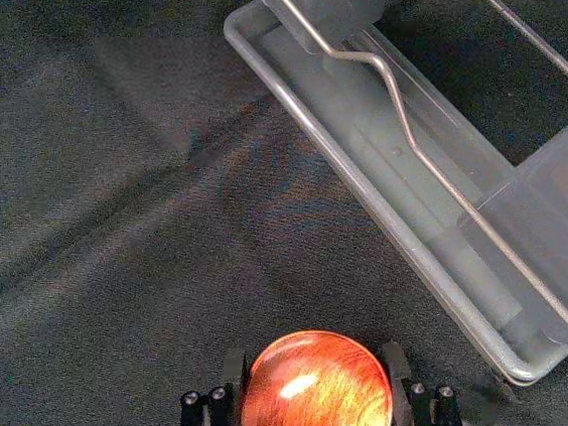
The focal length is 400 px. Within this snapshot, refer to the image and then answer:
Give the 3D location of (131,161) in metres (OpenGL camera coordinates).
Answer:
(-0.085, 0.029, -0.222)

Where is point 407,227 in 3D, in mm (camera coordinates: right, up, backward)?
(59, -7, -190)

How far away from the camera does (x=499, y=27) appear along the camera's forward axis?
23.4 centimetres

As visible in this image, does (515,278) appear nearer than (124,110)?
Yes

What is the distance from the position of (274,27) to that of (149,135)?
9.5cm

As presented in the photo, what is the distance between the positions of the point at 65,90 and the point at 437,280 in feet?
0.767

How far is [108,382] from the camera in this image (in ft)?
0.615

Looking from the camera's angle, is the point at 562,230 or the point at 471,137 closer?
the point at 562,230

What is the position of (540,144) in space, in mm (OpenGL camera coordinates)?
(140, 37, -214)

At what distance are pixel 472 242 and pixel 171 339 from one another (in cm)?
14.3

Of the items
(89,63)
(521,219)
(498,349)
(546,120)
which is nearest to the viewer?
(521,219)

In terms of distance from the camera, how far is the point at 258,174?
0.215 m

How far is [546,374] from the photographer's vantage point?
0.178m

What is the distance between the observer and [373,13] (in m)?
0.178

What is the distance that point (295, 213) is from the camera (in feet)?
0.679

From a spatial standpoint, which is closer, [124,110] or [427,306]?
[427,306]

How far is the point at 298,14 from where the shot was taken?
0.147 meters

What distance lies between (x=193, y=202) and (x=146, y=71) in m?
0.092

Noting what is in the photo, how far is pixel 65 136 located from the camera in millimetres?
229

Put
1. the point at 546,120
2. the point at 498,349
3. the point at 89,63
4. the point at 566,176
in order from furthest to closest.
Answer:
the point at 89,63, the point at 546,120, the point at 498,349, the point at 566,176

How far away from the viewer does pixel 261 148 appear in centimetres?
22.0

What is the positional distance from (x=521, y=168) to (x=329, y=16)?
98 mm

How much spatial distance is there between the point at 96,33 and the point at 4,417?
21.9 cm
